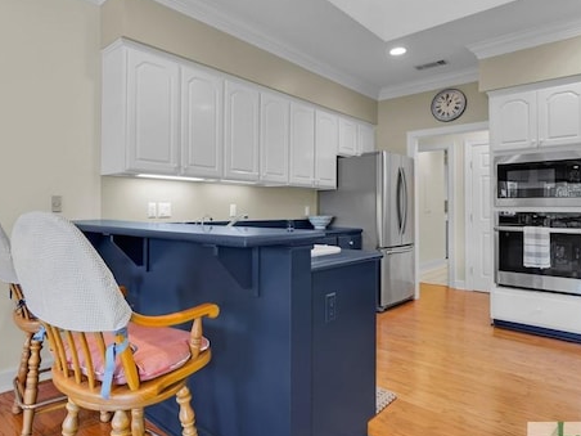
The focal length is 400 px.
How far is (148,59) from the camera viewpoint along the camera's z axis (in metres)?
2.70

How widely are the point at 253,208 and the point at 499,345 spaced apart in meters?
2.48

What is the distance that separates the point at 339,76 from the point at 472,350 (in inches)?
125

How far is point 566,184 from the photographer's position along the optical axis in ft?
12.3

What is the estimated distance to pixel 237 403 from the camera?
1.70 meters

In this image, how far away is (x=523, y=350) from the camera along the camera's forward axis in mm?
3500

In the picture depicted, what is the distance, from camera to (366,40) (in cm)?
388

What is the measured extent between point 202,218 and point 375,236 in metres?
2.02

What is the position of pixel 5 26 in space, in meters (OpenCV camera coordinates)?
(-1.81, -1.22, 2.29)

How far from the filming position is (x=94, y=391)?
121 cm

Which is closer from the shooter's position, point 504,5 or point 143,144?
point 143,144

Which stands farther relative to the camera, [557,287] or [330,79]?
[330,79]

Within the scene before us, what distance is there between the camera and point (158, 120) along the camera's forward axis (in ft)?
9.05

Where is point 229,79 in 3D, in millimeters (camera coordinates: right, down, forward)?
(-536, -1205, 3349)

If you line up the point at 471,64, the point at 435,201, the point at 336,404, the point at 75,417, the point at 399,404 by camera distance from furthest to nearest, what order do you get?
the point at 435,201 → the point at 471,64 → the point at 399,404 → the point at 336,404 → the point at 75,417

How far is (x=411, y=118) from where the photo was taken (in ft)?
17.3

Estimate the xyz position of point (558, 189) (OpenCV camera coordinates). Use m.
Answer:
(2.35, -0.26, 3.78)

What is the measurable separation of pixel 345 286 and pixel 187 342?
0.75m

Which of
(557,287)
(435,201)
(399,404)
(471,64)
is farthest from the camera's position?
(435,201)

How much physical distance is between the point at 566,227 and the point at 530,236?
0.27 m

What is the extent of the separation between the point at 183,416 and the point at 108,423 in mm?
926

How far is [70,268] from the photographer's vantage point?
1.10 metres
